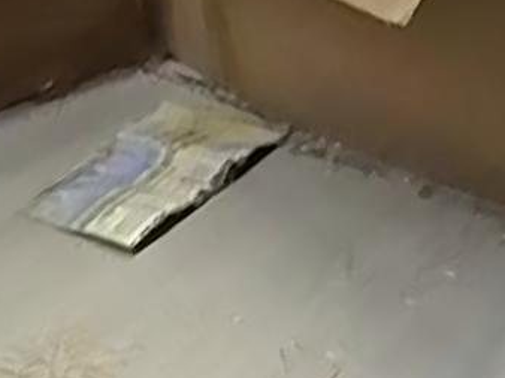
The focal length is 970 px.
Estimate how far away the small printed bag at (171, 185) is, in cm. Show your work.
Edge pixels: (27, 214), (285, 133)
Actual size ≈ 22.4 cm
Size in the image = √((285 - 27)² + (214 - 133)²) = 270 px
Distance from the camera = focal length × actual size / size in the image = 970 × 22.4 / 270 = 80.5 cm
